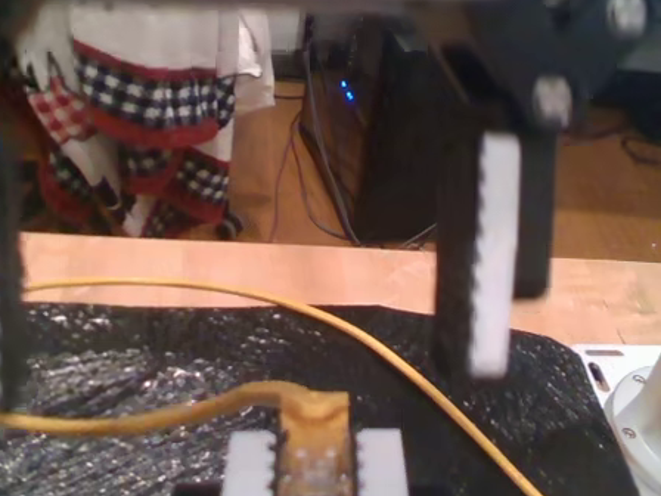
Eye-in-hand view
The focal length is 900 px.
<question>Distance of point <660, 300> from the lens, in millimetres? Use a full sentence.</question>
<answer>In camera coordinates, point <660, 300> has a depth of 778 millimeters.</answer>
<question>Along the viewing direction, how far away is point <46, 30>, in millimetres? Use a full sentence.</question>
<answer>Along the camera's viewing axis, point <46, 30> is 1048 millimeters out.</answer>
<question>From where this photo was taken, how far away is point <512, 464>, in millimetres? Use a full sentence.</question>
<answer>From where the picture was taken, point <512, 464> is about 512 millimeters away.</answer>
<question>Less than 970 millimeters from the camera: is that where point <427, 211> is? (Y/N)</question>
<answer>N.</answer>
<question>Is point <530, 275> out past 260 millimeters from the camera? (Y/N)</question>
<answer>N.</answer>
